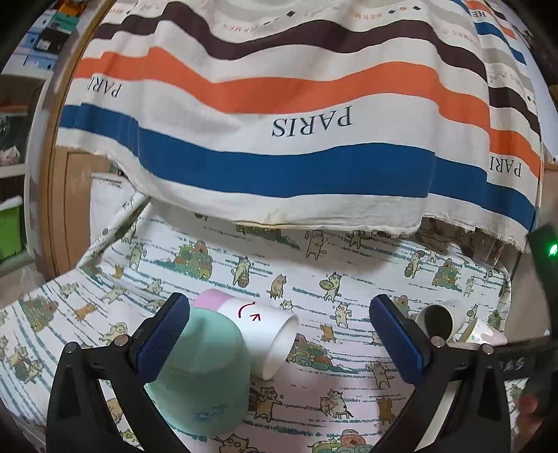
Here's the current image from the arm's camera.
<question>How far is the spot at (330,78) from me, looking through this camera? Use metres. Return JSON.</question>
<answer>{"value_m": 0.270}</answer>
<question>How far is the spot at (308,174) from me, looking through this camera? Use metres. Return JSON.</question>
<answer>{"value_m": 0.262}</answer>
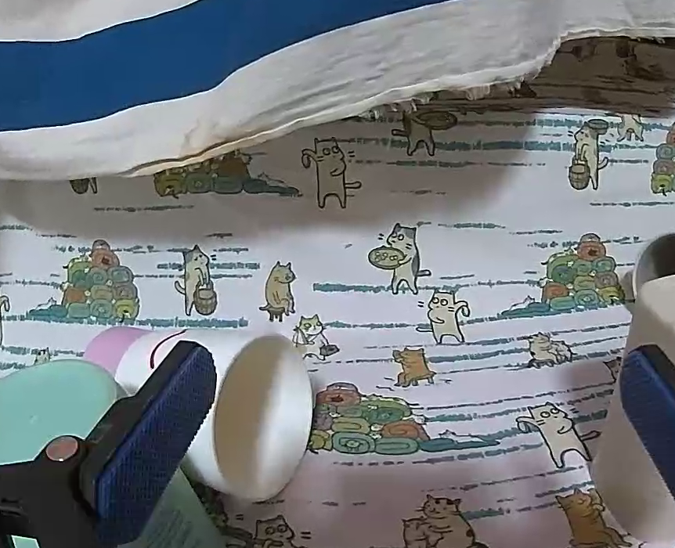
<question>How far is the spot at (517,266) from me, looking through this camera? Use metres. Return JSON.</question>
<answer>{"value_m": 0.357}</answer>
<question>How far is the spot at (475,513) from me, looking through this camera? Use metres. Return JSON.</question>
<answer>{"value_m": 0.194}</answer>
